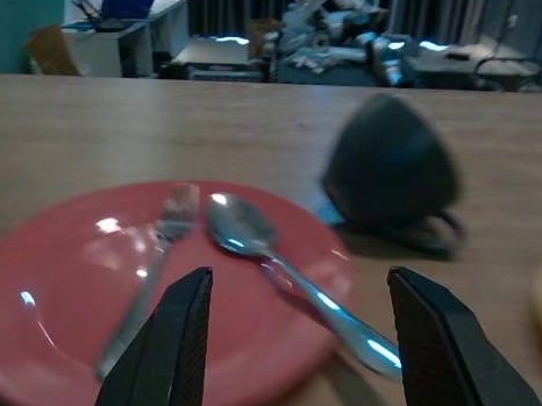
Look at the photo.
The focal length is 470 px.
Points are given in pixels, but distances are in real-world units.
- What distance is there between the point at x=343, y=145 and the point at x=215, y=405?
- 170 mm
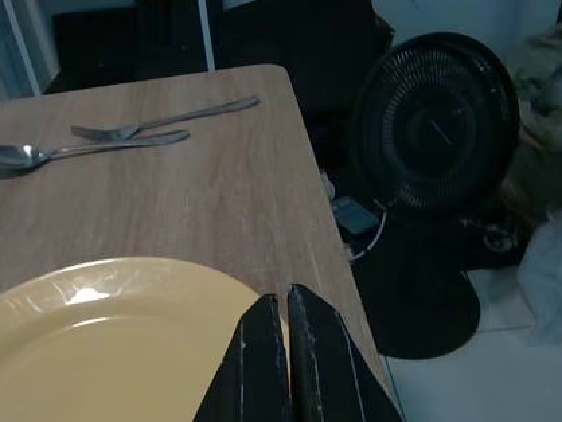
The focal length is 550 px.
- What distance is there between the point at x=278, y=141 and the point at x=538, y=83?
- 885 mm
